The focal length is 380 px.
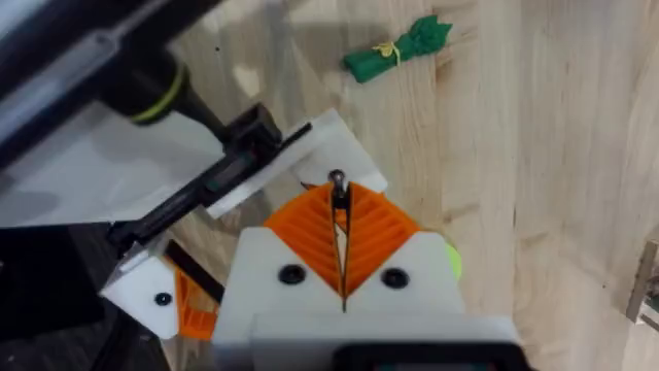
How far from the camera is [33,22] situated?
2.72 inches

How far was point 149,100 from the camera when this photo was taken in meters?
0.09

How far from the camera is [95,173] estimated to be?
131 mm

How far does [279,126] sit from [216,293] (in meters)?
0.19

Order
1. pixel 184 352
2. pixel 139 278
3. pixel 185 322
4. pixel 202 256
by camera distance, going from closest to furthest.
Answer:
pixel 139 278 → pixel 185 322 → pixel 202 256 → pixel 184 352

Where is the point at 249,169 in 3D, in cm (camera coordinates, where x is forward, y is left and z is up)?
(19.2, 4.3, 0.5)

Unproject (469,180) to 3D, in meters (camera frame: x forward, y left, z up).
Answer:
(0.435, -0.156, -0.001)

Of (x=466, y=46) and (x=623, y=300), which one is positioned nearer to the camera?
(x=466, y=46)

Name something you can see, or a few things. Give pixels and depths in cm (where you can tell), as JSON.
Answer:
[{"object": "screw", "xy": [337, 181]}, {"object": "vegetable", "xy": [396, 52], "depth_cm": 35.4}]

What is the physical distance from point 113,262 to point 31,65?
138.3 cm

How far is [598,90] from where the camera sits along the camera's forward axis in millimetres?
421

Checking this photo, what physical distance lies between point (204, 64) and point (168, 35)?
0.30m

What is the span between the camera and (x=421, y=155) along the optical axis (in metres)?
0.42

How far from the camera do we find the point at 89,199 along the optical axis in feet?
0.47

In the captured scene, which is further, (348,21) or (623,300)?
(623,300)

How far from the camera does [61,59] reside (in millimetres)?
71

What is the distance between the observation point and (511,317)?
1.689ft
